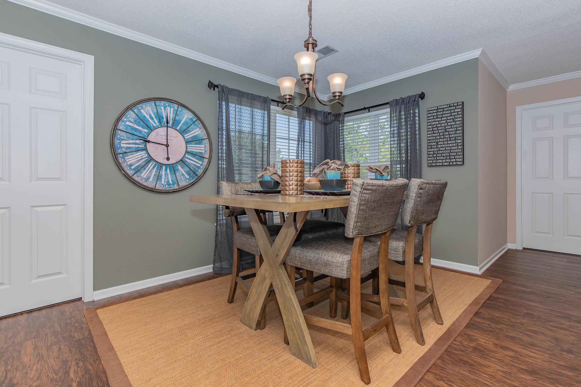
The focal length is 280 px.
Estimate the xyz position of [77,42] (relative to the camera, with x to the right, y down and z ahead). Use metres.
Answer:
(-1.70, -1.21, 2.25)

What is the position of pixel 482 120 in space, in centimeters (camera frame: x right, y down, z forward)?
(210, -80, 306)

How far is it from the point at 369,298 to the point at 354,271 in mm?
554

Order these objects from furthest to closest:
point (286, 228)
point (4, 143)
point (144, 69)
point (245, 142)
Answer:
point (245, 142)
point (144, 69)
point (4, 143)
point (286, 228)

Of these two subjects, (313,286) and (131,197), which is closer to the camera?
(313,286)

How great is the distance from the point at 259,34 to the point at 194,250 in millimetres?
2217

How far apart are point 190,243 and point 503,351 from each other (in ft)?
8.65

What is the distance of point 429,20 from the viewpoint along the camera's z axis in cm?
238

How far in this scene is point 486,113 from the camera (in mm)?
3166

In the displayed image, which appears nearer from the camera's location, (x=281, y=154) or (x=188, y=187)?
(x=188, y=187)

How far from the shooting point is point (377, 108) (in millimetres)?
3783

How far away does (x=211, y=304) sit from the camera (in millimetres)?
2213

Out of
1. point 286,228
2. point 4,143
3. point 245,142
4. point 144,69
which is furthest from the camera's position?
point 245,142

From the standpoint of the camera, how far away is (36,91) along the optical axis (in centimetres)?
213

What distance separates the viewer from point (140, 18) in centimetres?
231

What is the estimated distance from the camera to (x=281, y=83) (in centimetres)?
228

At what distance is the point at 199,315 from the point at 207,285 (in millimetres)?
625

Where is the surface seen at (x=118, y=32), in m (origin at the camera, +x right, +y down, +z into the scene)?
(-1.48, -1.39, 2.42)

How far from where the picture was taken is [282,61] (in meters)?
3.12

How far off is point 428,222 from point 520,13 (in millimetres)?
1969

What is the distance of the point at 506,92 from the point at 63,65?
5.17 metres

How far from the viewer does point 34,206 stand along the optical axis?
215 cm

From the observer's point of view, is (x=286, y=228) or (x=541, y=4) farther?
(x=541, y=4)
